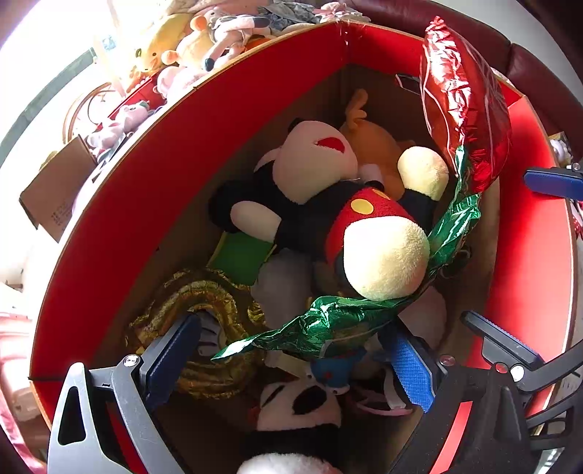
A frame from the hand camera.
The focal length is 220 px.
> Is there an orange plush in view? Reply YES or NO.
YES
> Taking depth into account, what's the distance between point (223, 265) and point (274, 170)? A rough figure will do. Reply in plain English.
The real-world distance between point (223, 265) and point (274, 170) is approximately 100 millimetres.
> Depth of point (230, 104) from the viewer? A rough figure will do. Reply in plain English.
From the lens, point (230, 104) is about 143 millimetres away.
